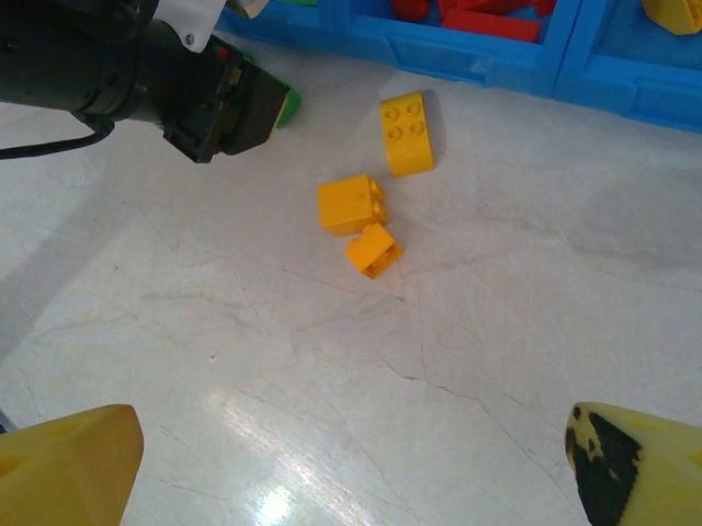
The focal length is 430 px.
What is the depth value of the blue tray seen at (x=357, y=27)?
295 millimetres.
Tell me if the yellow-orange lego seen at (x=403, y=119) is wider than 50 millimetres.
No.
How far does the yellow-orange lego seen at (x=403, y=119) sit from the blue tray seen at (x=357, y=27)?
70 millimetres.
What is the length of the yellow-orange lego seen at (x=403, y=119) at its widest or tallest, whichever is longer?
57 millimetres.
width of the yellow square brick seen at (x=371, y=252)?
31 millimetres.
